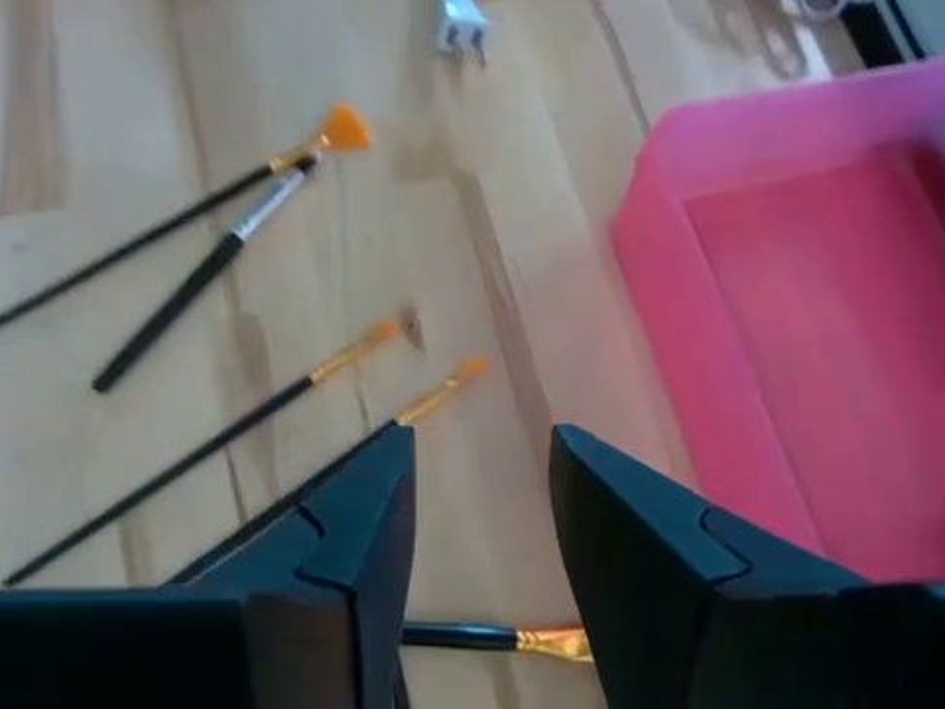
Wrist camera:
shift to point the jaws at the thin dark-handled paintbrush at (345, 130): 5.3 cm left, 4.6 cm up.
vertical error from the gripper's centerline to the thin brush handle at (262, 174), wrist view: 2.8 cm up.
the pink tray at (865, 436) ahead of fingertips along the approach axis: 15.6 cm.
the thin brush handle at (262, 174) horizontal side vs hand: Left.
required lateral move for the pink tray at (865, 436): Right.
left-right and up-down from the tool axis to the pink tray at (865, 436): 18.1 cm right, 8.0 cm down.
